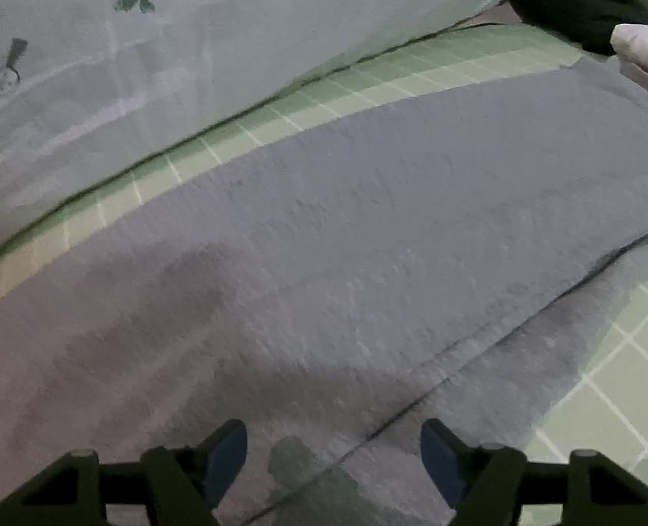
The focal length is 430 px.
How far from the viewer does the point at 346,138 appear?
0.33 meters

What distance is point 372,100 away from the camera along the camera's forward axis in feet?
1.27

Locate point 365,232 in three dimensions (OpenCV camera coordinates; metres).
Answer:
(0.024, -0.018, 0.251)

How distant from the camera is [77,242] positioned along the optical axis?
1.032 ft

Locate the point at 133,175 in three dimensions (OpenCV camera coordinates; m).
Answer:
(-0.179, -0.087, 0.374)

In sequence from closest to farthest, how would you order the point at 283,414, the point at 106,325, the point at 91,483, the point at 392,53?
the point at 91,483 < the point at 283,414 < the point at 106,325 < the point at 392,53

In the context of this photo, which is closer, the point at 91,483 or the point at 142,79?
the point at 91,483

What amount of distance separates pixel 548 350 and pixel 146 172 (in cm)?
35.3

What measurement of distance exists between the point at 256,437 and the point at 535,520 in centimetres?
11.8

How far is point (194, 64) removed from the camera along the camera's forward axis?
0.34 meters

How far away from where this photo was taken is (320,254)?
0.797 feet

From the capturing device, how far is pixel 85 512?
56 millimetres

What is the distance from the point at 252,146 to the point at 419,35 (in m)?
0.28

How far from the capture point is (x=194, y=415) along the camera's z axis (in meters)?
0.18

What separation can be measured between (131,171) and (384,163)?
0.795ft

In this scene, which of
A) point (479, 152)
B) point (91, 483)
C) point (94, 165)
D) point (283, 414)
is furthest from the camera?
point (94, 165)

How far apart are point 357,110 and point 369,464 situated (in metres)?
0.31

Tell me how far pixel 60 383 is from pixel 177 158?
0.777 ft

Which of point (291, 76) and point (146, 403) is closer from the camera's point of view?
point (146, 403)

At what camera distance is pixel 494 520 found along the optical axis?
0.06 metres

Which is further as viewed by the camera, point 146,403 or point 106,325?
point 106,325

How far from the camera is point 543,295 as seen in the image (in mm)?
199

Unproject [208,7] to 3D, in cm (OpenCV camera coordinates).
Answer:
(-9.6, -21.8, 30.6)
